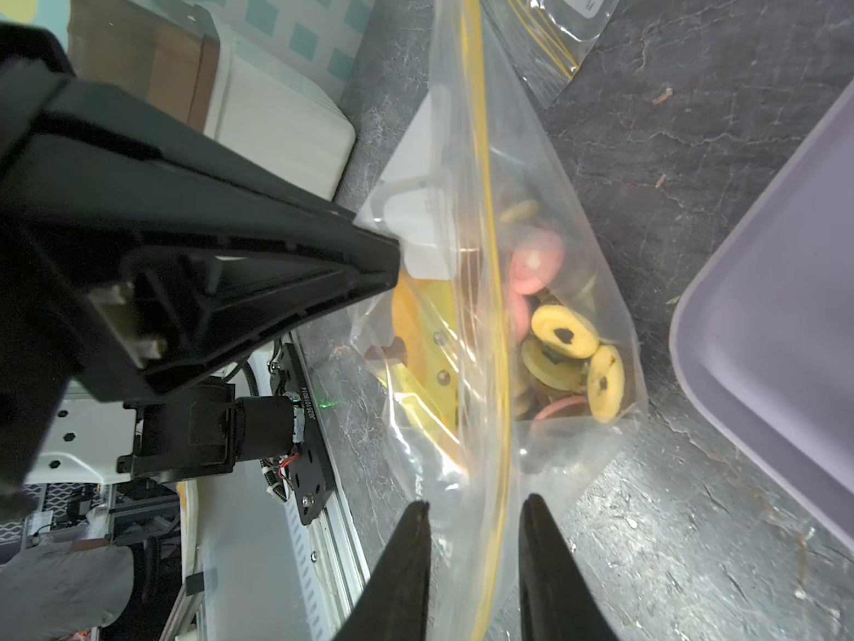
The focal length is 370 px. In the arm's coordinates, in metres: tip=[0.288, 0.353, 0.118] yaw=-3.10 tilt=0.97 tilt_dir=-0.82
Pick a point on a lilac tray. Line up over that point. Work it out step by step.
Lilac tray: at (838, 337)
Where the gripper would land: (632, 475)
Error right in the picture ≈ 0.076 m
Error up in the picture ≈ 0.051 m
Picture right, in the arm's axes = (cos(yaw), sin(yaw)) = (cos(-3.10), sin(-3.10)) = (-0.999, -0.042)
Picture up, in the arm's axes = (-sin(yaw), cos(yaw)) = (0.042, -0.999)
Move = error right × picture right + error up × picture up = 0.076 × (-0.999, -0.042) + 0.051 × (0.042, -0.999) = (-0.074, -0.054) m
Target = tip + move = (0.288, 0.353) + (-0.074, -0.054) = (0.214, 0.299) m
Distance to move = √((-0.074)² + (-0.054)²) = 0.092 m
Lined up before moving (within 0.02 m)? 0.092 ≥ 0.02, so no
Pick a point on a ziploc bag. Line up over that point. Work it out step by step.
Ziploc bag: at (550, 33)
Where the gripper would land: (632, 475)
Error right in the picture ≈ -0.026 m
Error up in the picture ≈ 0.243 m
Picture right, in the arm's axes = (cos(yaw), sin(yaw)) = (cos(-3.10), sin(-3.10)) = (-0.999, -0.042)
Picture up, in the arm's axes = (-sin(yaw), cos(yaw)) = (0.042, -0.999)
Move = error right × picture right + error up × picture up = -0.026 × (-0.999, -0.042) + 0.243 × (0.042, -0.999) = (0.036, -0.242) m
Target = tip + move = (0.288, 0.353) + (0.036, -0.242) = (0.324, 0.111) m
Distance to move = √(0.036² + (-0.242)²) = 0.245 m
Lined up before moving (within 0.02 m)? 0.245 ≥ 0.02, so no
